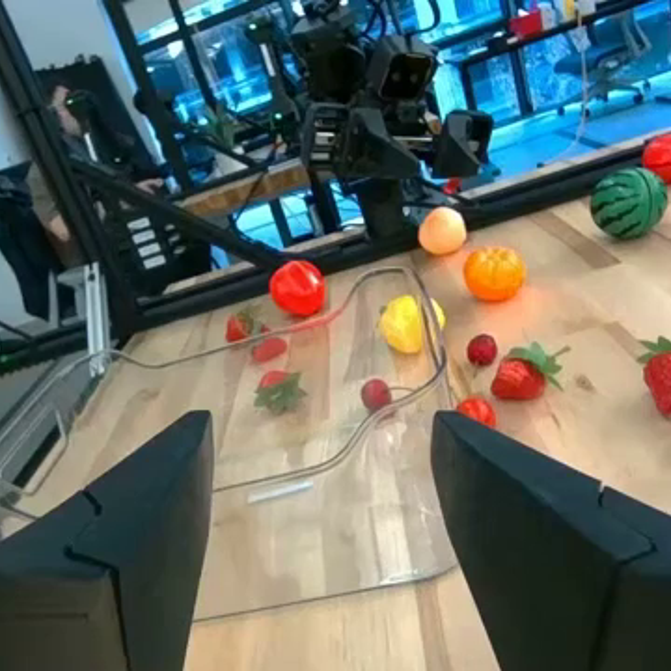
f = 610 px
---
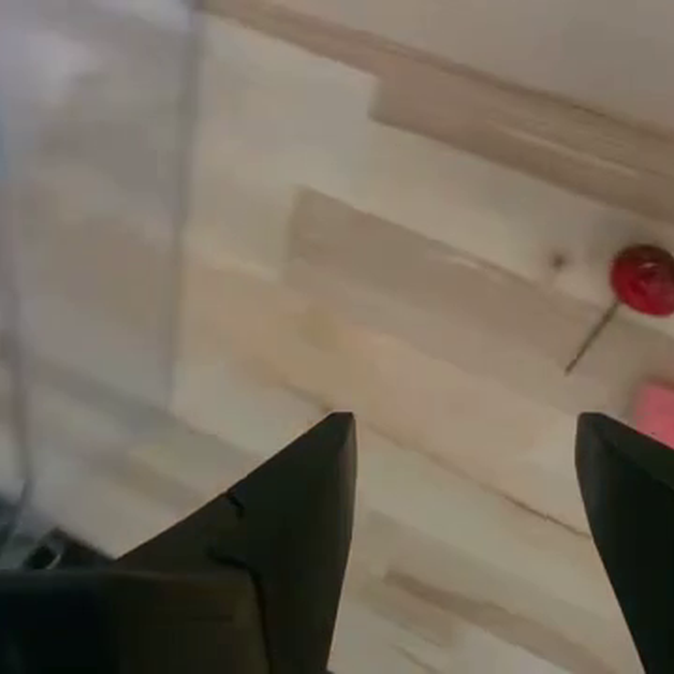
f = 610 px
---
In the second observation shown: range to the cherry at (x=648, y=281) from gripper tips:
9.0 cm
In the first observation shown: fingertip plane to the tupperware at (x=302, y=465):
25.9 cm
